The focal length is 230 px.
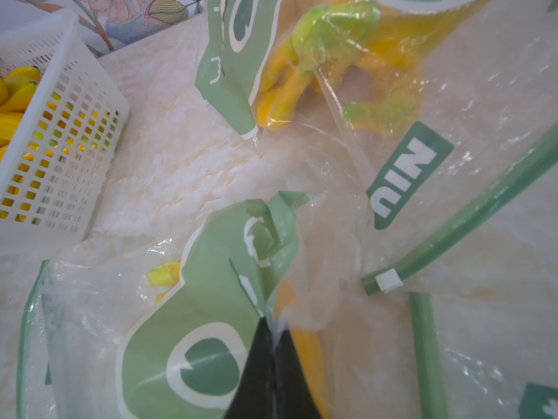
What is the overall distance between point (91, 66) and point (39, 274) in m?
0.24

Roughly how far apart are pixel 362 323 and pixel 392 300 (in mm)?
26

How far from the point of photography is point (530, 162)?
119mm

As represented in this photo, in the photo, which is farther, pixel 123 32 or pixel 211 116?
pixel 123 32

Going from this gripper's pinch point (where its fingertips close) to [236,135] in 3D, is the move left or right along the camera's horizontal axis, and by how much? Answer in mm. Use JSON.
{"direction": "left", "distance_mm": 46}

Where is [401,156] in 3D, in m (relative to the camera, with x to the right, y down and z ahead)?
(0.070, -0.028, 0.133)

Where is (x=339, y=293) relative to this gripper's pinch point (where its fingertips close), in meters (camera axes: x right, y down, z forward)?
(0.045, 0.011, 0.080)

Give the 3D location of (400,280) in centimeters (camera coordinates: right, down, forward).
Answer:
(8.2, 4.4, 16.1)

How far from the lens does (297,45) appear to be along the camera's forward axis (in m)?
0.13

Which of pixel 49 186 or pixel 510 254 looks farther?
pixel 49 186

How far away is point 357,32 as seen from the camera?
11.8cm

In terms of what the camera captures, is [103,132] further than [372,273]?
Yes

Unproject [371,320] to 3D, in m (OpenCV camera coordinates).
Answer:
(0.065, 0.072, 0.168)

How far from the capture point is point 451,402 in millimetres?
143

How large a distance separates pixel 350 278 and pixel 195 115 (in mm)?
243

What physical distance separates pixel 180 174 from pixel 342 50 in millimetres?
207

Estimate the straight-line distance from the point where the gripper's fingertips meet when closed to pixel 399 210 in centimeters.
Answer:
10.0

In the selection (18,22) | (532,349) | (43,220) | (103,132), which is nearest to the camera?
(532,349)

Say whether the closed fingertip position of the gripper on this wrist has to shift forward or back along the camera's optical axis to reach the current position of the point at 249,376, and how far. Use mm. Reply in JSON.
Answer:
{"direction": "back", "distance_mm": 30}

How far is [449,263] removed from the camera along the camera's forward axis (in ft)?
0.53

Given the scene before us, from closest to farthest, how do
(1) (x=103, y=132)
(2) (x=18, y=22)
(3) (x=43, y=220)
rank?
1. (3) (x=43, y=220)
2. (1) (x=103, y=132)
3. (2) (x=18, y=22)

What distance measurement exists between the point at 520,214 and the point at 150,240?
12.34 inches

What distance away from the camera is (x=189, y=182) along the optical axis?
256mm

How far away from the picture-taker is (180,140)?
10.94 inches

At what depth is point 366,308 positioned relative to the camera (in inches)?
6.71

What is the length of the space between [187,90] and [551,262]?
0.37 metres

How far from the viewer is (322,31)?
120 mm
